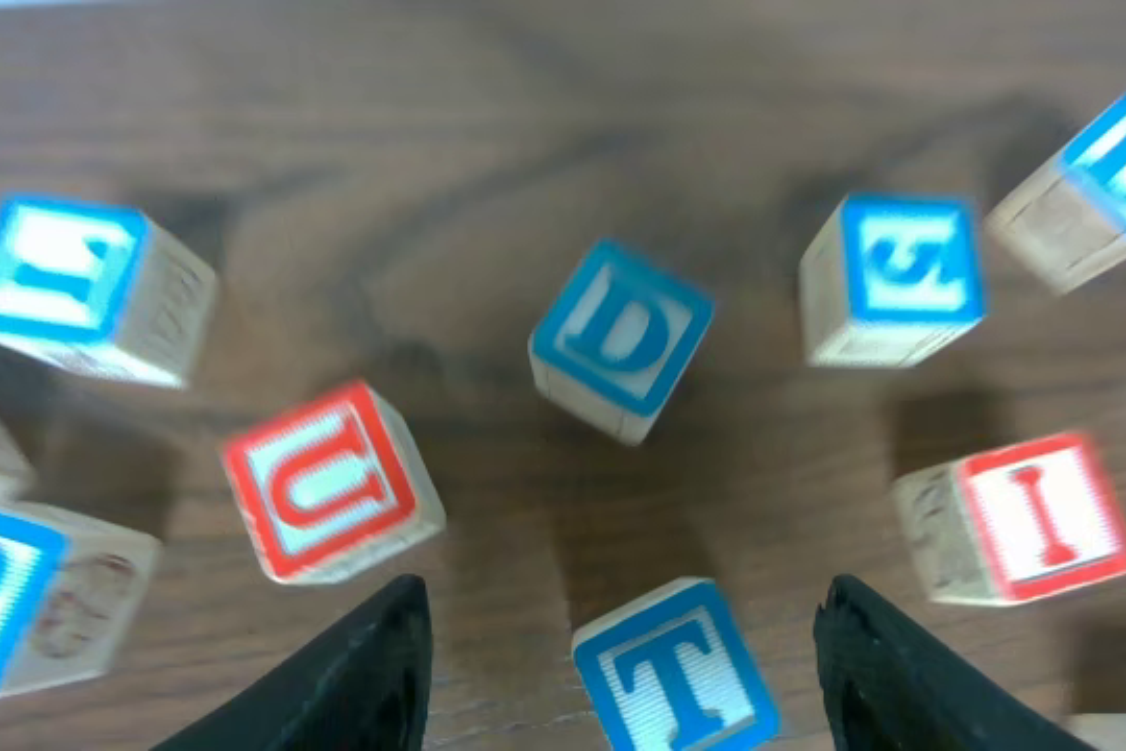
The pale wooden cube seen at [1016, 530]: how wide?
approximately 2.9 centimetres
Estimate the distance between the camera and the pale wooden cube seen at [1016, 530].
approximately 13.1 centimetres
